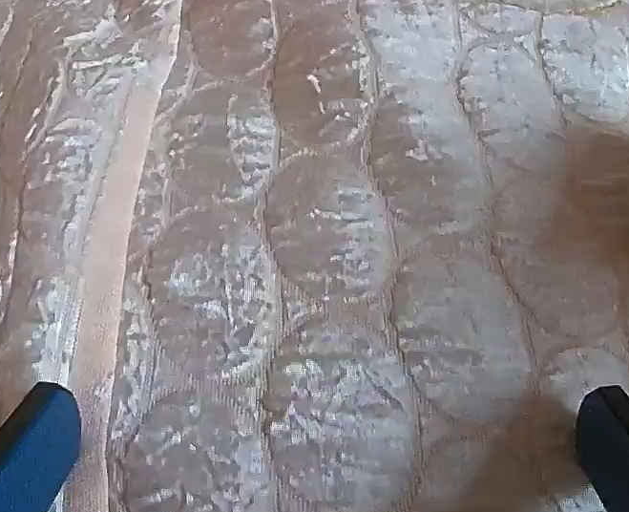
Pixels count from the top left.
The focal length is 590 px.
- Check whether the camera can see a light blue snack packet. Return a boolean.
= False
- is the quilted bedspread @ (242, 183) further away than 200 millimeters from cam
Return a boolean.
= False
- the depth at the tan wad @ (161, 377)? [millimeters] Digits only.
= Not in view.
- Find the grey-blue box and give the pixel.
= Grey-blue box not found.
